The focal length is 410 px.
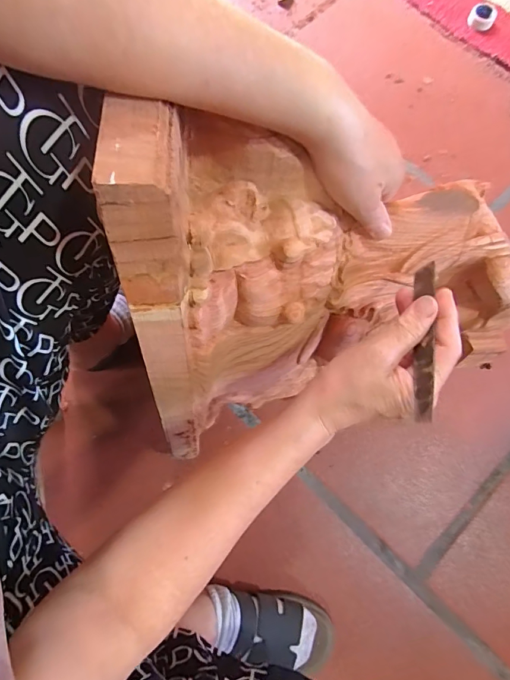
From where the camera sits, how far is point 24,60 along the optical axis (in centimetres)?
20.3

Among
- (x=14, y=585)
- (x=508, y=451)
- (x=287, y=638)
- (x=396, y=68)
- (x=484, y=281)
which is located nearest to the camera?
(x=14, y=585)

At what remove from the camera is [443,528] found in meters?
0.569

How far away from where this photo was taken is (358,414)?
28.7cm

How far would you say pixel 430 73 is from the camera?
80.1 cm

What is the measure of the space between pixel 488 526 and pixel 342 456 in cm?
21.7

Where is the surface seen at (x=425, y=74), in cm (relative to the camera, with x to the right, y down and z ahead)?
(32.1, -50.1, 80.1)

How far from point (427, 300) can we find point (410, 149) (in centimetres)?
60.8

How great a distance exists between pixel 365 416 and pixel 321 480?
349 millimetres

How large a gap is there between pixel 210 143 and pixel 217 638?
18.86 inches

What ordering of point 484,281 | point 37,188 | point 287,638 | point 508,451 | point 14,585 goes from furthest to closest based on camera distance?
point 508,451
point 287,638
point 484,281
point 14,585
point 37,188

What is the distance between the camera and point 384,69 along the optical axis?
31.18 inches

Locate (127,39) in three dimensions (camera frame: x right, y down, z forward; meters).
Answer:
(-0.060, -0.140, 0.193)

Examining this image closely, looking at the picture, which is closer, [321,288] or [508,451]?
[321,288]

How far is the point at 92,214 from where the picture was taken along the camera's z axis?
27.6 cm

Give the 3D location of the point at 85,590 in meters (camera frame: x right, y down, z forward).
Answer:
(-0.115, 0.169, 0.266)

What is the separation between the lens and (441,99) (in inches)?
31.18

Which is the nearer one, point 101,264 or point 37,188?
point 37,188

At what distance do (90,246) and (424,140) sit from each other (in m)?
0.713

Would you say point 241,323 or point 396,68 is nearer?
point 241,323

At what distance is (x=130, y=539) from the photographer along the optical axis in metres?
0.282

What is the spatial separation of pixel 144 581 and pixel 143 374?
15.12 inches

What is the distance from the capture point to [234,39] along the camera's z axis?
0.215 metres
